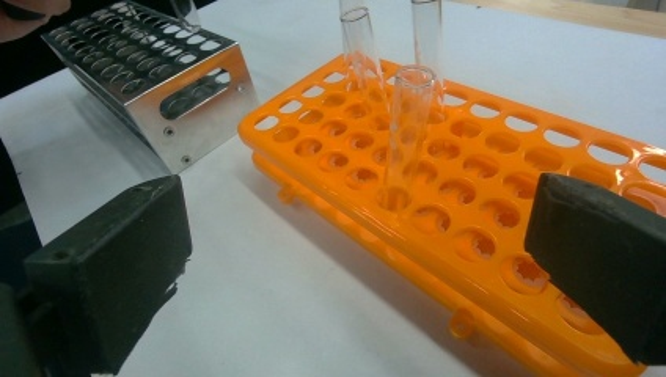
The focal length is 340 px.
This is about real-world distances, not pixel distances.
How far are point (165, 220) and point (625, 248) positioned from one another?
0.305ft

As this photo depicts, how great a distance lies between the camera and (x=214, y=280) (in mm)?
216

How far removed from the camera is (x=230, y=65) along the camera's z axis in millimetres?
282

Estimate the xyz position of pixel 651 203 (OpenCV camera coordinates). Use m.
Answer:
(0.142, 0.007, 0.151)

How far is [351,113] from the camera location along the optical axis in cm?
23.7

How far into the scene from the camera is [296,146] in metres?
0.215

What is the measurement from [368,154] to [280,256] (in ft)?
0.284

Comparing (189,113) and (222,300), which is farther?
(189,113)

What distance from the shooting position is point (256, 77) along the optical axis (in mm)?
380

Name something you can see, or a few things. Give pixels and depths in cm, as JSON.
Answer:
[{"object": "orange rack", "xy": [486, 212], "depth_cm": 16.2}, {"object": "metal rack", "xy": [148, 74], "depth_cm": 26.2}]

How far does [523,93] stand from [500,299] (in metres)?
0.221

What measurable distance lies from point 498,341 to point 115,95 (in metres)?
0.290

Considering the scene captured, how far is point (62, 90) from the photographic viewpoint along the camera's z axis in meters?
0.435

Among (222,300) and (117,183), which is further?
(117,183)

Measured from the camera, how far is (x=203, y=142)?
0.969ft

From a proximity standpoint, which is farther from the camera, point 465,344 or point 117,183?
point 117,183

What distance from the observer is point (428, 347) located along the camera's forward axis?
0.558ft

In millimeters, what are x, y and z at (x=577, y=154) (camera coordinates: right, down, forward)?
(126, -17, 175)
